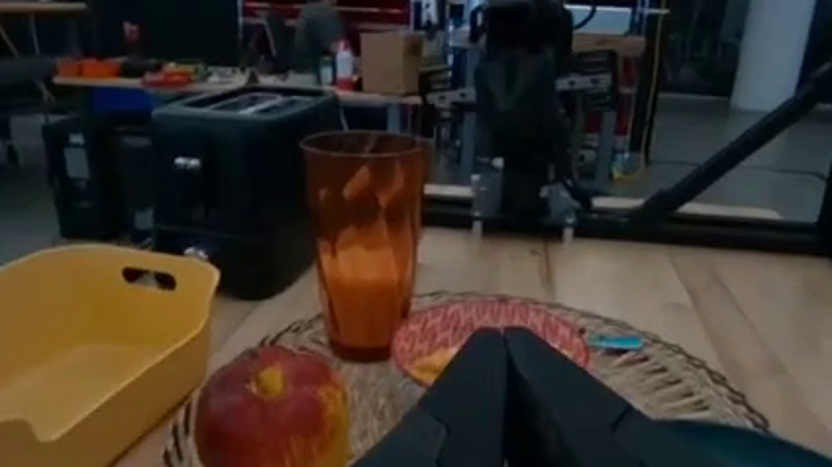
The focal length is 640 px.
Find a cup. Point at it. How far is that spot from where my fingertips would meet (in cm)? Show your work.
Where the fingertips would meet: at (512, 362), depth ≈ 11.0 cm
Cup: at (364, 165), depth ≈ 41.5 cm
Ahead = object depth - fingertip depth = 41.5 - 11.0 = 30.5 cm
Right of the fingertips ≈ -6.9 cm
Down from the fingertips ≈ -7.5 cm
Total distance = √(ahead² + right² + down²) = √(30.5² + (-6.9)² + (-7.5)²) = 32.2 cm
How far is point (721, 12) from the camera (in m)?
5.441
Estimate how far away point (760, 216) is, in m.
0.864
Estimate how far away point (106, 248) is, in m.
0.465
